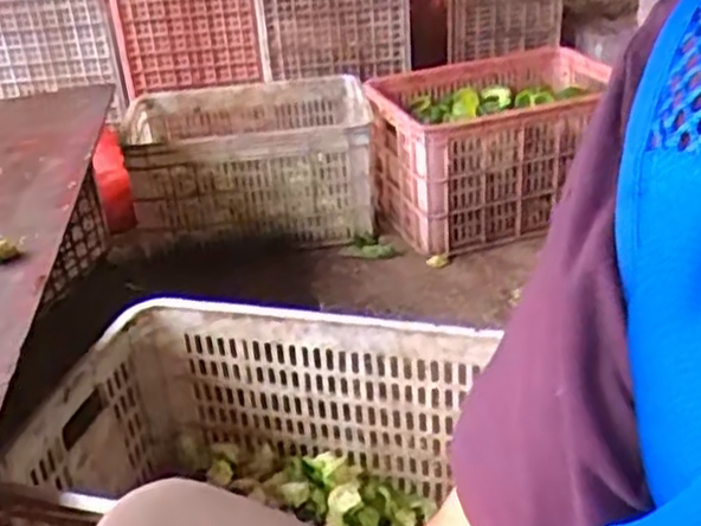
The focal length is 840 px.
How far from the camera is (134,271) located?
5.314 ft

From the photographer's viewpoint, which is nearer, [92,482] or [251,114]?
[92,482]

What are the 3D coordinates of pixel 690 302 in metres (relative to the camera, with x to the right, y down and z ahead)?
(0.091, 0.011, 0.227)

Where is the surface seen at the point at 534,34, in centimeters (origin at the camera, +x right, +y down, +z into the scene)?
(43.1, -53.4, 198.0)

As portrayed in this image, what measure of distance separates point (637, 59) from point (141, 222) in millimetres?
1471

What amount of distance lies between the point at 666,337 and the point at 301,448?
0.902 meters

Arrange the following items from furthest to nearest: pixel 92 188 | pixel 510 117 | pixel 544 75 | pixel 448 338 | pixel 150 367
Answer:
pixel 544 75 → pixel 92 188 → pixel 510 117 → pixel 150 367 → pixel 448 338

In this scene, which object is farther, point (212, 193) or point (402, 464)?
point (212, 193)

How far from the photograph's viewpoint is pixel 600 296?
25.6 centimetres

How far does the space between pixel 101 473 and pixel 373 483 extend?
340mm

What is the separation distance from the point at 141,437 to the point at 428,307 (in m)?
0.645

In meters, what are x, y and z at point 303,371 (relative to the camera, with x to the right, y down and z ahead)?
(-0.058, 0.134, 1.034)

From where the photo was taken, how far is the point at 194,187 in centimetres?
163.2

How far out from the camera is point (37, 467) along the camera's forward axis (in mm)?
859

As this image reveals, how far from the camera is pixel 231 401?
1.094 m

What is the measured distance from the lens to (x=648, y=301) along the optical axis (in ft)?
0.777

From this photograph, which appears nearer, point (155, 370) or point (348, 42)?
point (155, 370)

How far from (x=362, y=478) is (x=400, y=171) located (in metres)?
0.745

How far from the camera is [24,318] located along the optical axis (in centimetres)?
90.9

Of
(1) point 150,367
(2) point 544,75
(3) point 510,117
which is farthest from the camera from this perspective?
(2) point 544,75

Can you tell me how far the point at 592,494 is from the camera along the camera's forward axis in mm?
286

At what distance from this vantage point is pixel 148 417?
1071 mm

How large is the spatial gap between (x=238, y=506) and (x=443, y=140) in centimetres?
107.7
